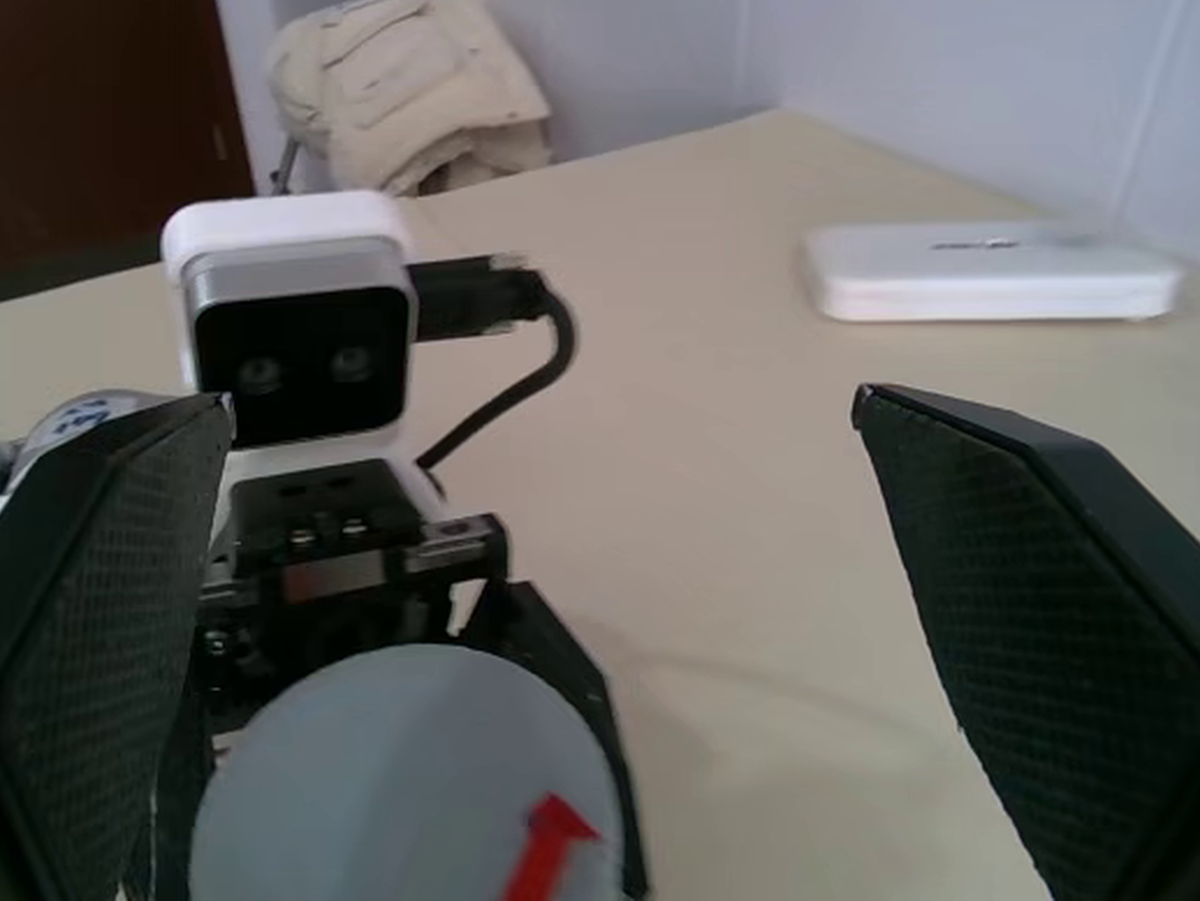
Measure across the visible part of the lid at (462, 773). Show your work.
Physical span: about 4.8 cm
Opposite edges: (214, 773), (610, 773)
Span in the image = 610 - 214 = 396 px
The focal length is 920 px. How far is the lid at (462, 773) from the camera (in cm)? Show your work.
Depth = focal length * physical span / span in the image = 920 * 4.8 / 396 = 11.2 cm
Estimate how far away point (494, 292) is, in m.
0.196
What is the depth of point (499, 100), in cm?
122.4
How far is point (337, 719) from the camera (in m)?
0.113
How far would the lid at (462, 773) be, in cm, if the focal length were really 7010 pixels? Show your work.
Depth = focal length * physical span / span in the image = 7010 * 4.8 / 396 = 85.0 cm
